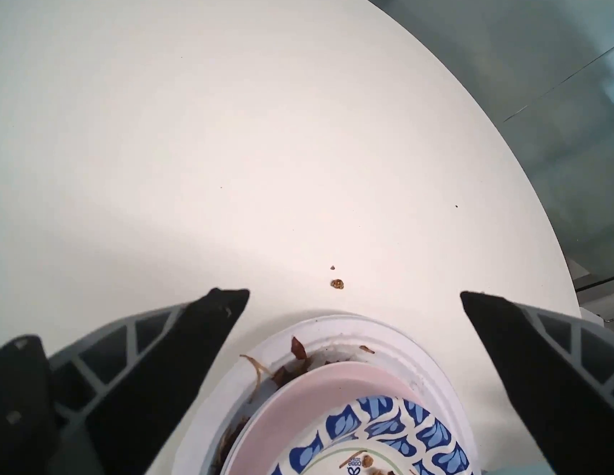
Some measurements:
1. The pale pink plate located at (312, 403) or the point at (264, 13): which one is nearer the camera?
The pale pink plate located at (312, 403)
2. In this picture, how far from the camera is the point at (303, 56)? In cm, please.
40.4 cm
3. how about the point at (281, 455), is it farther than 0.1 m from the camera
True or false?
True
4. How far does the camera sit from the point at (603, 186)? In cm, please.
99.5 cm
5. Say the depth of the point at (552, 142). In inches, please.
35.2 in
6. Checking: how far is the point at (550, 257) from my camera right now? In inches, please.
22.9 in
